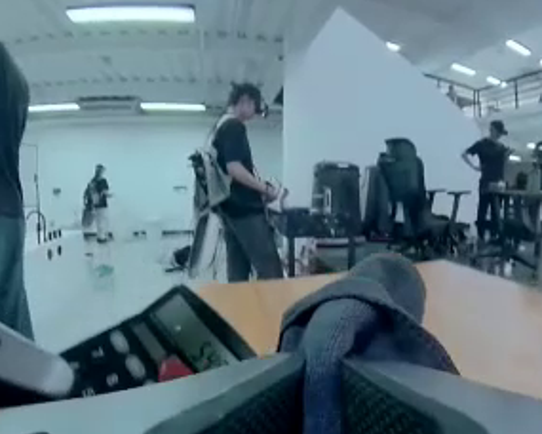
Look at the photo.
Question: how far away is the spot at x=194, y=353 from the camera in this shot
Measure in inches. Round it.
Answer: around 7 in

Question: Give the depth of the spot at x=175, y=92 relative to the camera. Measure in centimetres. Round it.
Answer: around 478 cm

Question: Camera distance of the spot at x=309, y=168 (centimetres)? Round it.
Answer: around 347 cm

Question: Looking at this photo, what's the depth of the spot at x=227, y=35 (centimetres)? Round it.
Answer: around 326 cm

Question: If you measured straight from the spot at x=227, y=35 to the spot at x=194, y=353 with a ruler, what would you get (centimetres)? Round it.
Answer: around 389 cm

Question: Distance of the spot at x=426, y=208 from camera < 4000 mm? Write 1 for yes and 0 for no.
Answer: 1

